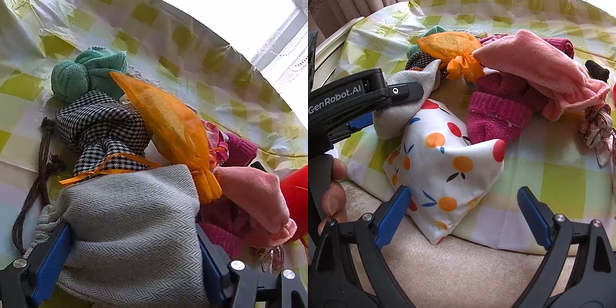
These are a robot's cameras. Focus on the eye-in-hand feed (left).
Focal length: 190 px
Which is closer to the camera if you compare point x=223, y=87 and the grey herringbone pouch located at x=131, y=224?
the grey herringbone pouch located at x=131, y=224
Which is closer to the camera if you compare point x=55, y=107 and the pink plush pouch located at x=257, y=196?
the pink plush pouch located at x=257, y=196
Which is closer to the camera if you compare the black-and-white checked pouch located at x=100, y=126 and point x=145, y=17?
the black-and-white checked pouch located at x=100, y=126
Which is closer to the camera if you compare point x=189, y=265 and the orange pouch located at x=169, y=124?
point x=189, y=265
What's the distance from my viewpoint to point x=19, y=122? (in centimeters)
around 16.3 cm
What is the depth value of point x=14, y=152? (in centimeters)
around 14.3 cm
